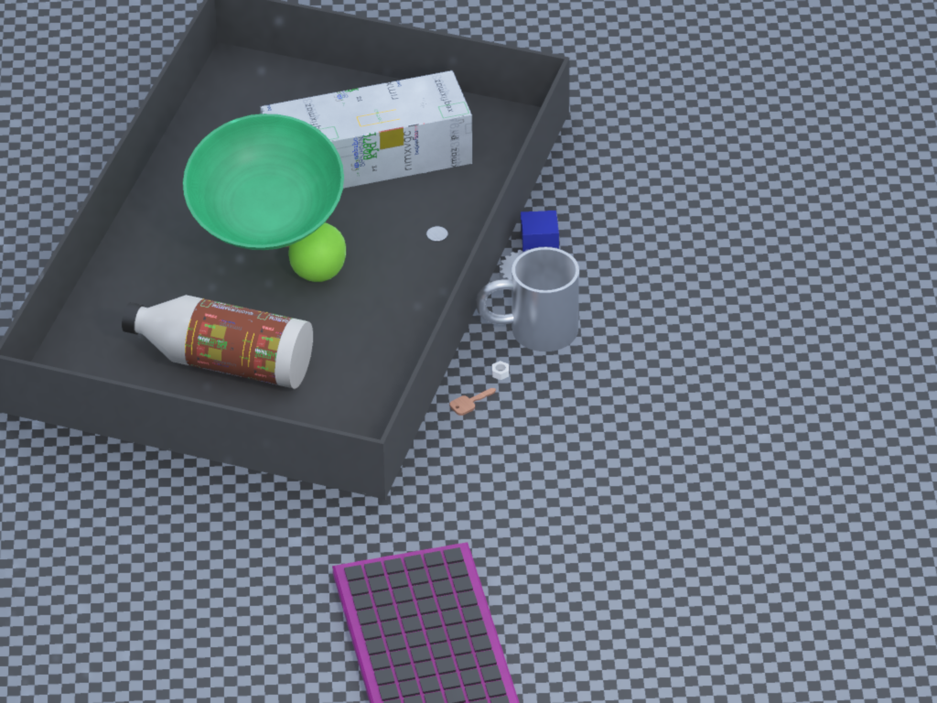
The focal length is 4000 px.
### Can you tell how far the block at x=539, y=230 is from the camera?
13.3 ft.

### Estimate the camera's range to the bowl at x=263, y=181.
13.3 ft.

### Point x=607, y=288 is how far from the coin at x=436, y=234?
0.6 ft.

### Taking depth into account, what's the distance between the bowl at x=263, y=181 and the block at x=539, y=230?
0.9 ft.

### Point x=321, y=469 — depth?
12.5 ft.

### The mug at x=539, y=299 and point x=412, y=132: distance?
1.0 ft.

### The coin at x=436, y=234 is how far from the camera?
13.4 ft.

